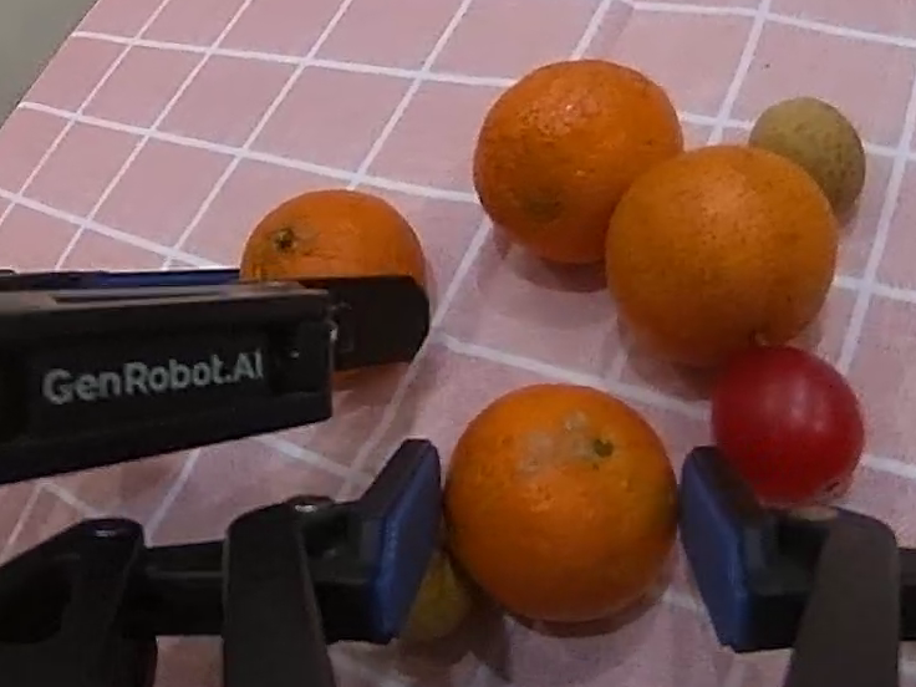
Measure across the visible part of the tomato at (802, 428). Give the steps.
True size ≈ 2.9 cm
Endpoints: (711, 434), (865, 424)
Size in the image = √((865 - 711)² + (434 - 424)²) = 154 px
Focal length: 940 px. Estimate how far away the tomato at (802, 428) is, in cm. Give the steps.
Distance from the camera = focal length × true size / size in the image = 940 × 2.9 / 154 = 17.7 cm
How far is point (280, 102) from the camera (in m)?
0.279
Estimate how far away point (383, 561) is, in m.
0.103
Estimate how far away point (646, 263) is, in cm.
17.1
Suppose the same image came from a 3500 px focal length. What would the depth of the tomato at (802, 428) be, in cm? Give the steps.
Distance from the camera = focal length × true size / size in the image = 3500 × 2.9 / 154 = 65.9 cm
